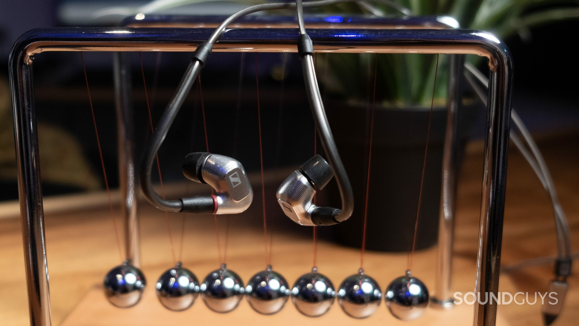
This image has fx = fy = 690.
Question: What's the 3D distance the silver earphone housing at column 227, row 183 to the polished steel ball at column 222, row 290? Roughly is fine.
Answer: The distance is about 6 cm.

Question: Estimate the distance from the camera to the silver earphone housing at column 227, row 183. Roughly is fine.
Answer: Its depth is about 21 cm.

Question: In this photo, does the polished steel ball at column 222, row 290 lie less than 10 cm from the point the shot was taken from?
Answer: no

Question: Can you tell how far the newton's cradle is from the camera? Roughly is fine.
Answer: That's 22 cm.

Question: Please tell me the depth of the point at column 373, row 261 as seen from the camera. Roughly is fine.
Answer: Its depth is about 35 cm.

Question: Has the point at column 93, row 38 got more than 13 cm of space between it and the camera?
Answer: yes

